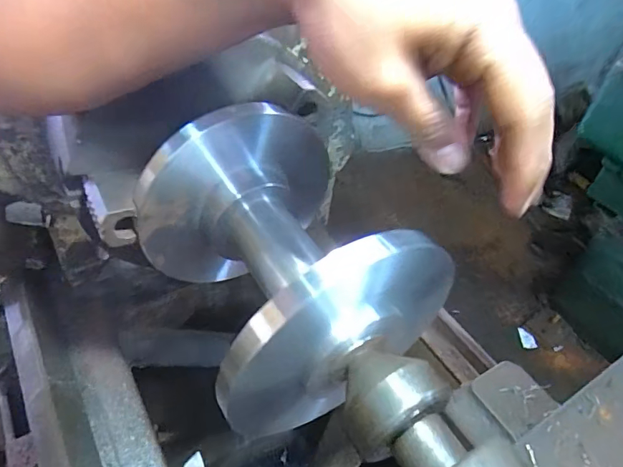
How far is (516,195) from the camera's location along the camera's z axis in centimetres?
19.7

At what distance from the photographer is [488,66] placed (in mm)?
176

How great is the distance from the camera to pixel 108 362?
1.712ft

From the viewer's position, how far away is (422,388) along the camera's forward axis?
23.3 cm

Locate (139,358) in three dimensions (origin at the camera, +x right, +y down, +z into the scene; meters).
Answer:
(-0.224, 0.163, 0.594)

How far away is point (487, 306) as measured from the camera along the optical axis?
1859mm

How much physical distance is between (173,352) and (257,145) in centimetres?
38.3

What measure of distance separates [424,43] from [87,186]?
0.830 ft

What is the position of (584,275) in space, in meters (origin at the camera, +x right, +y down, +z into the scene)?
(0.969, 0.149, 1.618)

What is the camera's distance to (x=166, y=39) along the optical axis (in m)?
0.24

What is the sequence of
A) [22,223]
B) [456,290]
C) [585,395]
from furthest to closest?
[456,290] > [22,223] > [585,395]

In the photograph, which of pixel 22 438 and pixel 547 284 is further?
pixel 547 284

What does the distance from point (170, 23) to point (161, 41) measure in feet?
0.05

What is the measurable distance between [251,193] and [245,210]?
0.01 m

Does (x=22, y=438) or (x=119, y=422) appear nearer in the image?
(x=119, y=422)

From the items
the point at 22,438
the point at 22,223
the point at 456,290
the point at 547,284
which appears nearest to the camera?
the point at 22,223

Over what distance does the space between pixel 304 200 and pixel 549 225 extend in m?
2.09

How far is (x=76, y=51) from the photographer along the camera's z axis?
0.25 meters

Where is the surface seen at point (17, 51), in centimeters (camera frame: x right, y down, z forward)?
(-15.9, -9.8, 24.7)

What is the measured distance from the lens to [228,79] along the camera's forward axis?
0.34 meters

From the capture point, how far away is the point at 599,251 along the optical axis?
1.55 m

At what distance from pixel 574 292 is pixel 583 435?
4.760 ft
